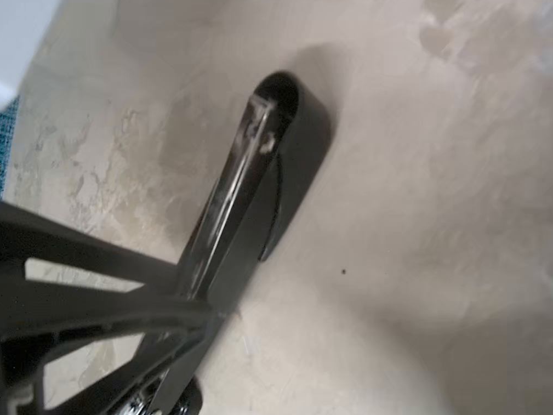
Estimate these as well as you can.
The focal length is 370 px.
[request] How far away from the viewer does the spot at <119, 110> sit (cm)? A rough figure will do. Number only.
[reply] 28
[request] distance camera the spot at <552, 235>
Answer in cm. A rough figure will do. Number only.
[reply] 10
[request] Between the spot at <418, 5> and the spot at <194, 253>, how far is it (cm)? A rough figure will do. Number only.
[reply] 12
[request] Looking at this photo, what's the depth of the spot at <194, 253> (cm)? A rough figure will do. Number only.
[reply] 15
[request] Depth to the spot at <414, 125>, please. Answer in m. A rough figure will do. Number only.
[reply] 0.13
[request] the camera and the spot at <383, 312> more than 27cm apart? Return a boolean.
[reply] False
